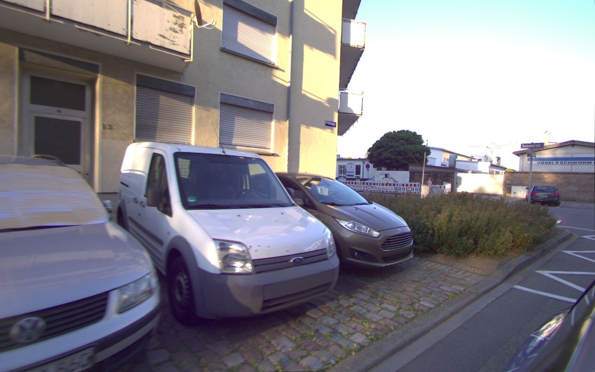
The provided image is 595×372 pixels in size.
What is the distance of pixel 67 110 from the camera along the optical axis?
7.17 metres

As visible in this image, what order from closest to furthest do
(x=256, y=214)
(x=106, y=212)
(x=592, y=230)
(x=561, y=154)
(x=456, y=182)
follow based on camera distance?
(x=106, y=212) → (x=256, y=214) → (x=592, y=230) → (x=561, y=154) → (x=456, y=182)

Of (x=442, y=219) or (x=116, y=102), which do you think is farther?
(x=116, y=102)

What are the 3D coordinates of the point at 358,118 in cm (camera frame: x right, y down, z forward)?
(304, -288, 1437)

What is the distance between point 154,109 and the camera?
314 inches

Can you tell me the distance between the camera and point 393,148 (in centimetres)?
3554

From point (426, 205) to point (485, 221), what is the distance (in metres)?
1.70

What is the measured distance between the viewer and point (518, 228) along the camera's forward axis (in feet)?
20.9

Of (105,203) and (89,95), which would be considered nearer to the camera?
(105,203)

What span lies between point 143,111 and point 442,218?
290 inches

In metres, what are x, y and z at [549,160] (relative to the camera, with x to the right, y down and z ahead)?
(21.79, -1.82, 26.22)

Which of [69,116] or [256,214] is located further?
[69,116]

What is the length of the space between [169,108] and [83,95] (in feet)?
6.33

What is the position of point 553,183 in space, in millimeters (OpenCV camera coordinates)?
(17915, 110, 21246)

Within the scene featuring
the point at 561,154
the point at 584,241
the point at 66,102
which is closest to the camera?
the point at 66,102

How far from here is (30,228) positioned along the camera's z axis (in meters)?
2.33

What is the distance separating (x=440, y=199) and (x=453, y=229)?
3.53 meters

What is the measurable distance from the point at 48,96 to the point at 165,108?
2.46 m

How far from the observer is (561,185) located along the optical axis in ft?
83.3

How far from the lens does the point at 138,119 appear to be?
25.3ft

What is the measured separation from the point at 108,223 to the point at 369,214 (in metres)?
3.39

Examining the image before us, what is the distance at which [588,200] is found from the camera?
24300 millimetres

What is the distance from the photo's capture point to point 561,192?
25443mm
